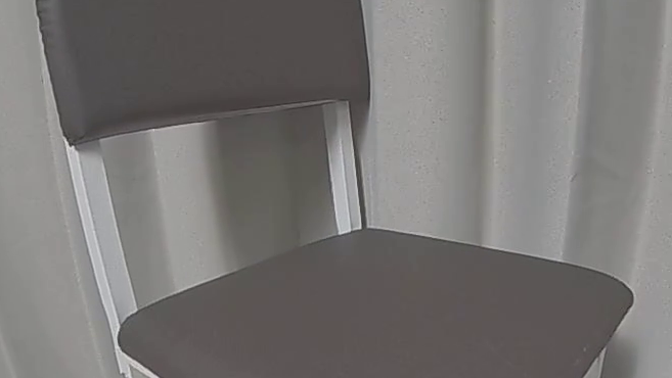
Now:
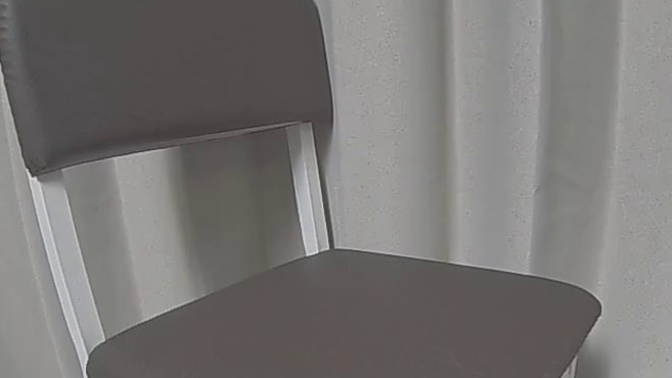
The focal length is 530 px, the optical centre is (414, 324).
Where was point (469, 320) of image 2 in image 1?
[502, 304]
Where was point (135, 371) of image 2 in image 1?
[166, 342]
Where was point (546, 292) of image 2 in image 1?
[579, 280]
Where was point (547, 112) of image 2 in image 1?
[587, 99]
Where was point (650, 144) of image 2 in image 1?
out of view
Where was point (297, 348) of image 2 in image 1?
[329, 325]
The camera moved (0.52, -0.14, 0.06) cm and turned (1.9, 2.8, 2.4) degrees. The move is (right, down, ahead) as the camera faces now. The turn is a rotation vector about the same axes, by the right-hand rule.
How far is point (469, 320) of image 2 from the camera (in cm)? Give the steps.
Match in image 1: (502, 304)
Lens distortion: small
Without the rotation = (502, 304) rotated by (-1.9, -2.8, -2.4) degrees = (475, 319)
Parallax in x = 475 − 469 = 6 px, too small to triangulate
Depth by eye ≈ 47.7 cm
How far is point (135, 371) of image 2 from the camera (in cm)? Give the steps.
Match in image 1: (166, 342)
Lens distortion: too large to triangulate
Depth by eye ≈ 39.6 cm
